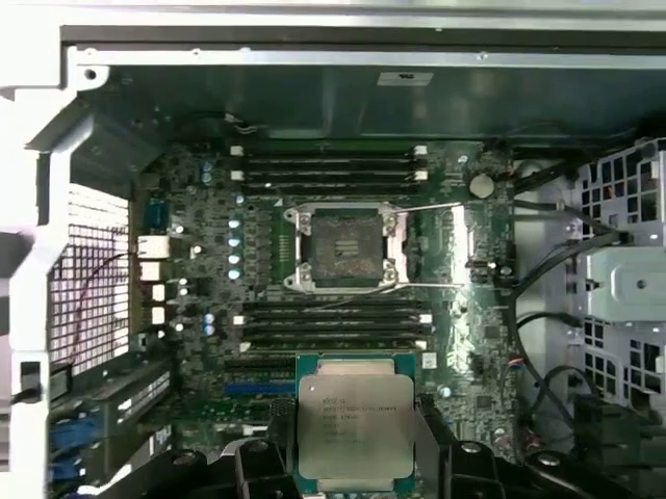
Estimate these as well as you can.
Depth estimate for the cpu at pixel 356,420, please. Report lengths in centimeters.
Somewhere near 15.1 centimeters.
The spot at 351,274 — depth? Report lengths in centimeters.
Roughly 34.2 centimeters.
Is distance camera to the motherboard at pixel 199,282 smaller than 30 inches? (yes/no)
Yes.
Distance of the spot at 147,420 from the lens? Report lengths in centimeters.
Somewhere near 27.5 centimeters.
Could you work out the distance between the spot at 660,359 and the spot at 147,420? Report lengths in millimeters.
I get 348 millimeters.
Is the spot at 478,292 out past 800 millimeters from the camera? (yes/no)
No.
